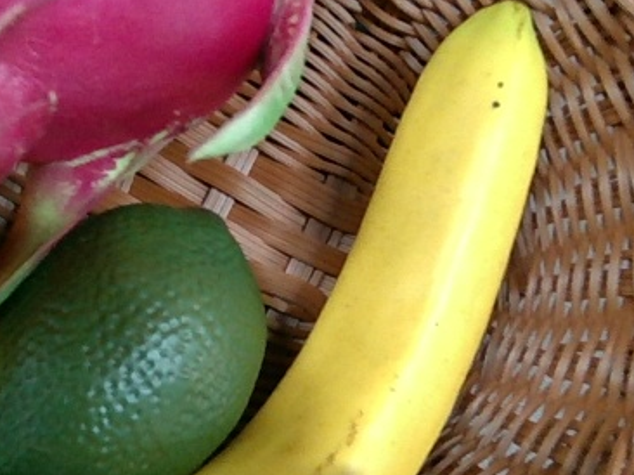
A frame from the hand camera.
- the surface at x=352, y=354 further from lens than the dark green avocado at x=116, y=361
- yes
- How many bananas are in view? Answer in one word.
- One
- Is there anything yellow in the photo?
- Yes, there is something yellow in the photo.
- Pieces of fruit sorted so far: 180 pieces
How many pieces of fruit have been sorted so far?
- So far, 180 pieces of fruit have been sorted.
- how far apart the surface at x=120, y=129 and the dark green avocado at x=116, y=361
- 4.7 cm
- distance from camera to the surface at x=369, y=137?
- 22.4 cm
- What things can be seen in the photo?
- A banana, a dark green avocado and a pink dragon fruit are in a woven basket.
